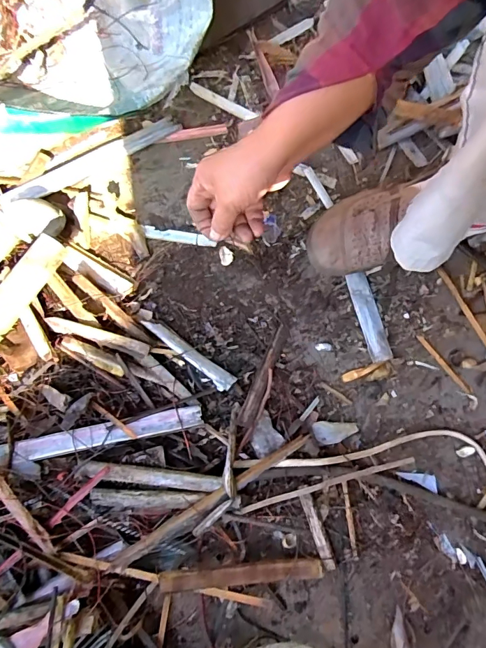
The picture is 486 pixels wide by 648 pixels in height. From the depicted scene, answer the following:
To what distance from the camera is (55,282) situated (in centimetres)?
46.7

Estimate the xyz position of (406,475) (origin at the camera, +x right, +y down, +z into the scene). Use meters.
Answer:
(0.180, 0.168, 0.459)

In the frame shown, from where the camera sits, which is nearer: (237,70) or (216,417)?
(216,417)

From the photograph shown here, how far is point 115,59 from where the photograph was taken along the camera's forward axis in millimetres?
513

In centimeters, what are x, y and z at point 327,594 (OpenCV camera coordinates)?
(8.7, 27.9, 42.9)

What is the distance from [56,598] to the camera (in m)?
0.391

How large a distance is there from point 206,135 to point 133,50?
128mm

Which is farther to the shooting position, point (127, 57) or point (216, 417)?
point (127, 57)

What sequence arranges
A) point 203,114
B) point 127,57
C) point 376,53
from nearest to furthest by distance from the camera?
1. point 376,53
2. point 127,57
3. point 203,114

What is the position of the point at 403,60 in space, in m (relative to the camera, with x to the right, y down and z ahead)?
(0.119, -0.196, 0.309)

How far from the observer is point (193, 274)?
0.515m

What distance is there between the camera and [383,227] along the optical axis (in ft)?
1.506

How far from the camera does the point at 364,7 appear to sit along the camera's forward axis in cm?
29.4

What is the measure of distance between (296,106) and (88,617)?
489 millimetres

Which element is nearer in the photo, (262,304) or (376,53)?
(376,53)

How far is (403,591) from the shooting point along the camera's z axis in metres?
0.436

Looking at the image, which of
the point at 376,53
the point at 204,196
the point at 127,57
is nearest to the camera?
the point at 376,53

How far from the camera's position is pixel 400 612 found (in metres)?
0.420

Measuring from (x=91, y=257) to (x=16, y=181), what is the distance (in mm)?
152

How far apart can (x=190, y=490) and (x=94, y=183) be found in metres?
0.400

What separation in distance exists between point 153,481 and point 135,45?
511 millimetres

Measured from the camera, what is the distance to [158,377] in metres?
0.467

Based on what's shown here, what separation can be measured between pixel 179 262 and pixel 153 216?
3.00 inches
